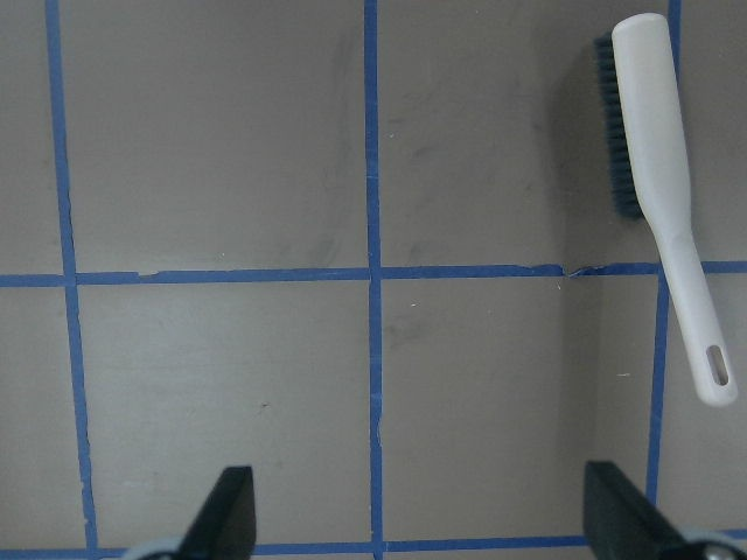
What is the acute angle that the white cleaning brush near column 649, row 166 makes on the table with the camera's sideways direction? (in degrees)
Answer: 77
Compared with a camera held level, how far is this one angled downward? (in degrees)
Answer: 82
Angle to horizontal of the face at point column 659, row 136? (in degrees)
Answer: 6
